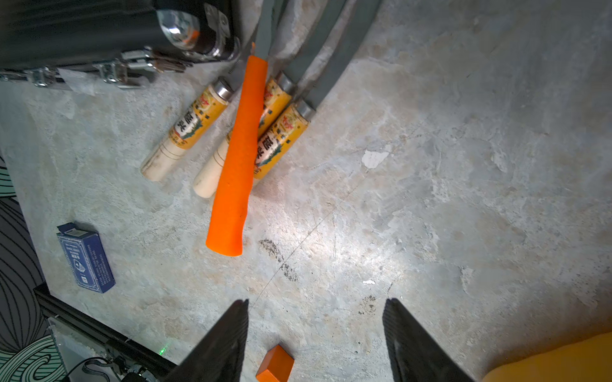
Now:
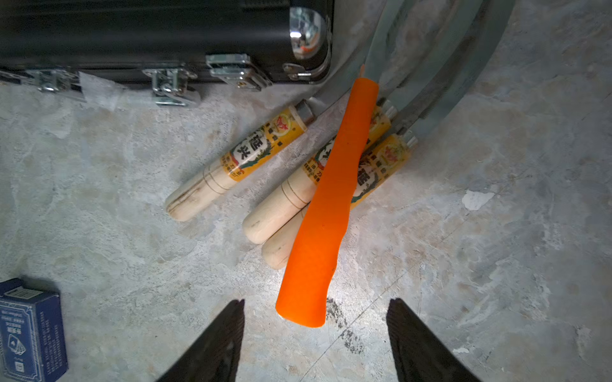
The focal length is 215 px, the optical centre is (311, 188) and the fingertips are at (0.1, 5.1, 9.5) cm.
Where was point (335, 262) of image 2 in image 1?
[246, 210]
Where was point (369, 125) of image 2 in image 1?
[265, 98]
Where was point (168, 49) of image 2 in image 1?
[98, 49]
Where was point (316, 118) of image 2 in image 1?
[234, 92]
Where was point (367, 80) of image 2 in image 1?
[256, 57]
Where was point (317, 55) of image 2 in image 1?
[200, 43]
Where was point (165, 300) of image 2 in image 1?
[162, 239]
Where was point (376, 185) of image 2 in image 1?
[282, 149]
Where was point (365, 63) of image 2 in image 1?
[255, 41]
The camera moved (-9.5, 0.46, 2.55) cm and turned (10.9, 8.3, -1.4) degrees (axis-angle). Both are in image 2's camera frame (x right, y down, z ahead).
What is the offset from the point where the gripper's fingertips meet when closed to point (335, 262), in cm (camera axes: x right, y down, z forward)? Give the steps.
Match in image 1: (246, 210)
Lens distortion: small
Corrected for the turn = (246, 210) rotated by (-10.9, -8.3, 1.4) degrees = (206, 253)
Shift in x = 206 - 335 = -129 px
Pixels from centre = 206 - 311 = -105 px
Depth = (focal length * move right - pixels from centre * move ahead) / shift = (215 * (-9.5) - (-105) * 2.55) / (-129) = (-2042.5 - (-267.75)) / (-129) = -1774.75 / (-129) = 13.8 cm
Right of the camera ~ 1.5 cm
Down from the camera ~ 4.4 cm
Offset = (right, down, depth) - fingertips = (1.5, 4.4, 13.8) - (0.1, 5.1, 9.5) = (1.4, -0.7, 4.3) cm
Would the fingertips close on that exact spot? no
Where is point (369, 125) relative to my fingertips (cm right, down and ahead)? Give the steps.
Match in image 1: (265, 98)
Lens distortion: small
Corrected for the turn = (265, 98) rotated by (-10.9, -8.3, 1.4) degrees = (237, 139)
Shift in x = 237 - 369 = -132 px
Pixels from centre = 237 - 311 = -74 px
Depth = (focal length * move right - pixels from centre * move ahead) / shift = (215 * (-9.5) - (-74) * 2.55) / (-132) = (-2042.5 - (-188.7)) / (-132) = -1853.8 / (-132) = 14.0 cm
Right of the camera ~ 3.8 cm
Down from the camera ~ -3.8 cm
Offset = (right, down, depth) - fingertips = (3.8, -3.8, 14.0) - (0.1, 5.1, 9.5) = (3.7, -8.9, 4.5) cm
Would the fingertips close on that exact spot? no
